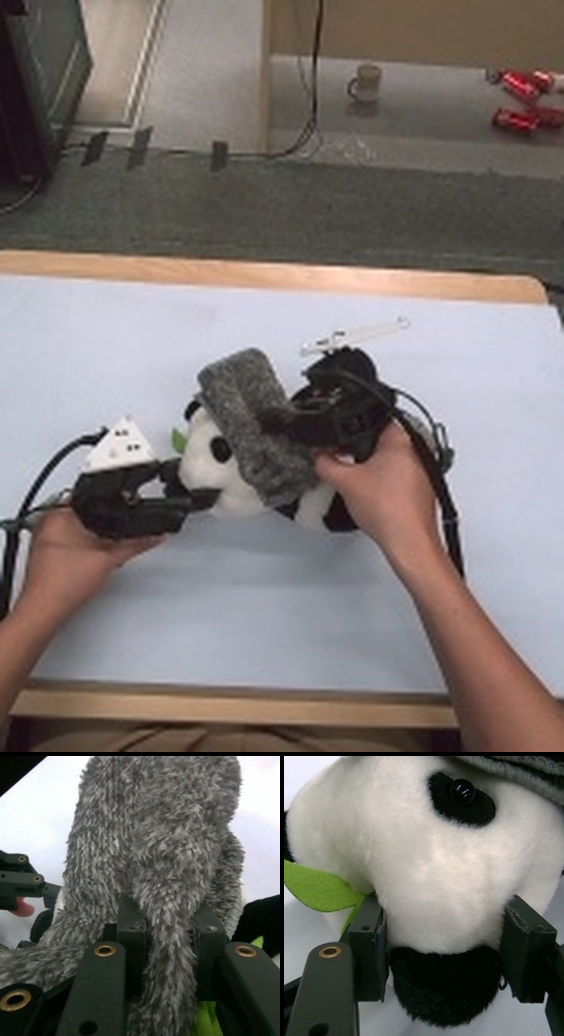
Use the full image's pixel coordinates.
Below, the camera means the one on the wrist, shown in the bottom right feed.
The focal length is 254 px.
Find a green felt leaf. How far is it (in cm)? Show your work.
Position in the image: (314, 887)
Edges: (309, 907), (321, 871)
Span in pixels = √((321 - 309)² + (907 - 871)²) = 38 px
Real span ≈ 1.5 cm
Distance from the camera = focal length × real span / span in pixels = 254 × 1.5 / 38 = 10.0 cm
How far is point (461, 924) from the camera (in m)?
0.09
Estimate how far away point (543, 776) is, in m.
0.10
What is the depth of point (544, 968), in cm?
7.4
